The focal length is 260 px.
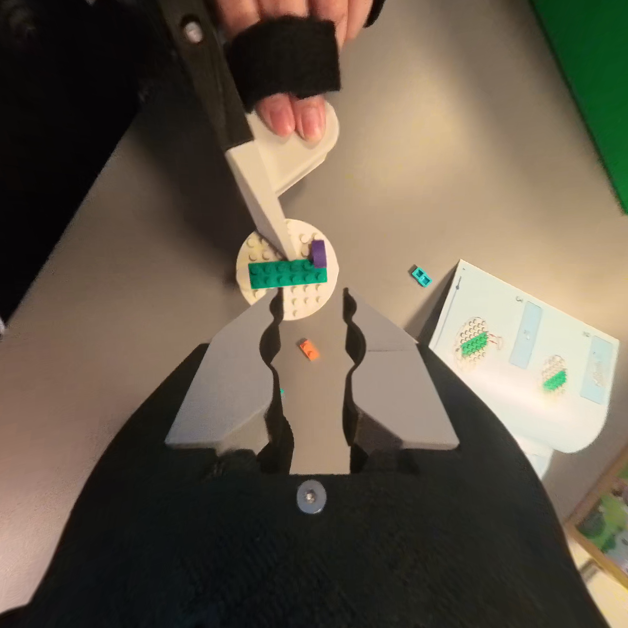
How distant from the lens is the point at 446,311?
208 millimetres

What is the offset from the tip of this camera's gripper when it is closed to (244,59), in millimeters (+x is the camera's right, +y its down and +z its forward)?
(-27, -88, -48)

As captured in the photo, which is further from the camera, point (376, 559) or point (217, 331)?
point (217, 331)

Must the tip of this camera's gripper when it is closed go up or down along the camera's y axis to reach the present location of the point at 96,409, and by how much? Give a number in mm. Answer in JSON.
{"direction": "down", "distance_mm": 90}

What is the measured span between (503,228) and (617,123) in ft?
0.292

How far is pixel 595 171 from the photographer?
20.7 cm

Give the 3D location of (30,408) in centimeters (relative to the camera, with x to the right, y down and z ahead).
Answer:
(-22.3, 7.4, 20.7)

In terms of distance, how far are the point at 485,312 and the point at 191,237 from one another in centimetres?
23.8

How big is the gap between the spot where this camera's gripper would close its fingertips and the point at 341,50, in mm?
169

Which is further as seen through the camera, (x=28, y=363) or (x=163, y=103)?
(x=28, y=363)

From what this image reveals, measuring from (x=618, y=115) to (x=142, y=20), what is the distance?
12.41 inches

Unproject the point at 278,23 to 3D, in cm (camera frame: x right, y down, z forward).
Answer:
(-1.3, -10.8, 9.8)

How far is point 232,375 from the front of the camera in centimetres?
8.2

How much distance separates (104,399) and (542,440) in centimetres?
37.0

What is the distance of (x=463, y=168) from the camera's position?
200mm

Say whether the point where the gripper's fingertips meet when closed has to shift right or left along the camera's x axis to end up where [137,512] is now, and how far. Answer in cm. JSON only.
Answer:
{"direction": "left", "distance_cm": 3.4}

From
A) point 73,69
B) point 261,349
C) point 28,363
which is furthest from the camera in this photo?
point 28,363

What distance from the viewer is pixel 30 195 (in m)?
0.174

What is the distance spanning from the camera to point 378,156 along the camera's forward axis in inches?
7.66

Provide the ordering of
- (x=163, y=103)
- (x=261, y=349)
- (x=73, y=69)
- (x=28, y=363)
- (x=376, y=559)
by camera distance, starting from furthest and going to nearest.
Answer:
(x=28, y=363), (x=163, y=103), (x=73, y=69), (x=261, y=349), (x=376, y=559)

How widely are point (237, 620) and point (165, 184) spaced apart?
22.3 centimetres

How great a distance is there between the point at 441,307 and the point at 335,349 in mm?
95

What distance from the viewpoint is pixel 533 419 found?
0.221m

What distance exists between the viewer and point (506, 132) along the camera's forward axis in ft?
0.648

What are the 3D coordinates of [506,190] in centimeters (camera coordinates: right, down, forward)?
(15.0, -9.6, 20.6)

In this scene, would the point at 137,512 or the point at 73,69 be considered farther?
the point at 73,69

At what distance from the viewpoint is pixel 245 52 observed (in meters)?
0.104
